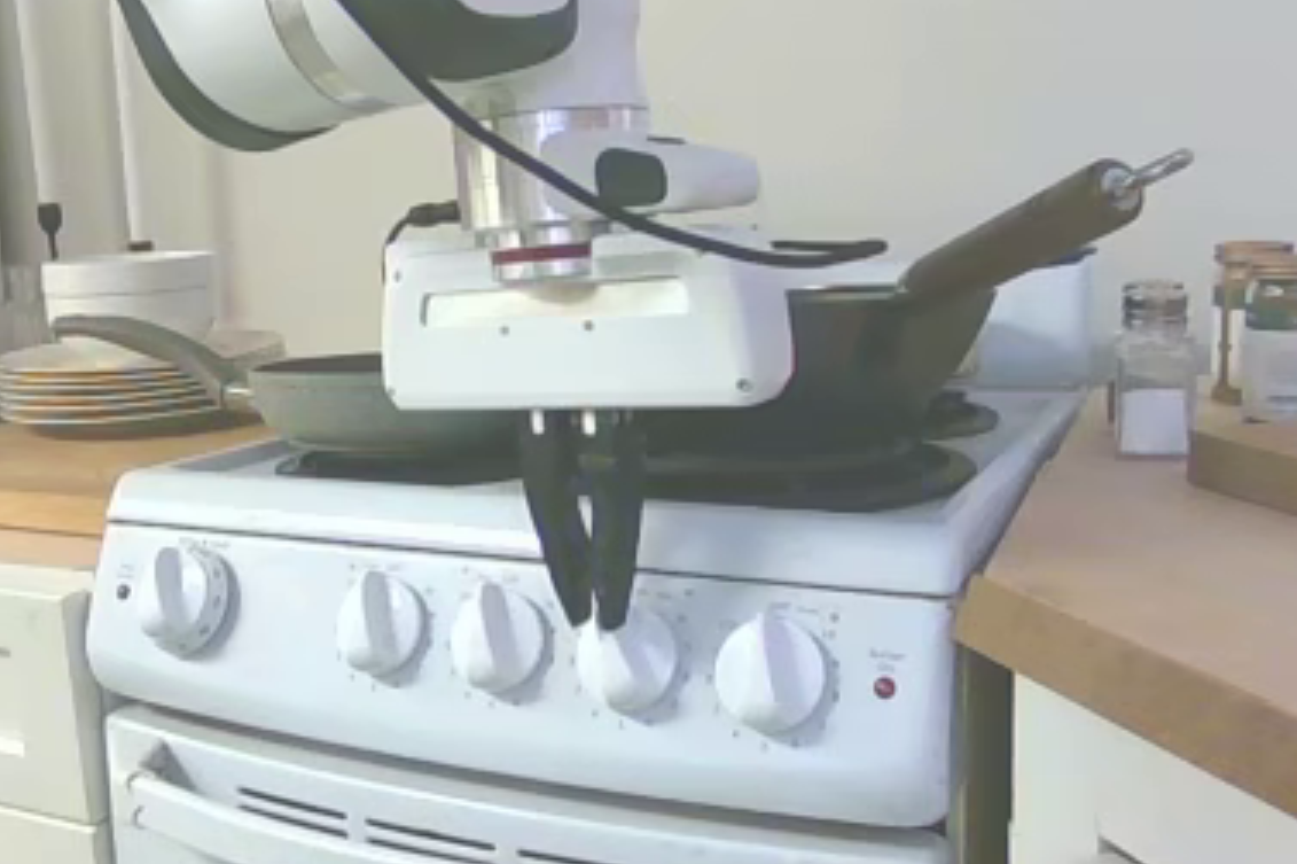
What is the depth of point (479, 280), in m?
0.609
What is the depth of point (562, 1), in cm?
52.3
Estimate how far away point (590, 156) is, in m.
0.547
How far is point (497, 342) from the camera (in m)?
0.607
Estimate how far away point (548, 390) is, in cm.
59.3
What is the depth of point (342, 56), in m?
0.499
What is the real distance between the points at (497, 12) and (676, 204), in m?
0.101
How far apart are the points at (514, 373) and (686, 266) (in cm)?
10.0
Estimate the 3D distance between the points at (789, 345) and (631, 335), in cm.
6.4
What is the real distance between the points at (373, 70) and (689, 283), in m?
0.149
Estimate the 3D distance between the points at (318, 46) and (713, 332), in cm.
18.6
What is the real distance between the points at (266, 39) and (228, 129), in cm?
6.7
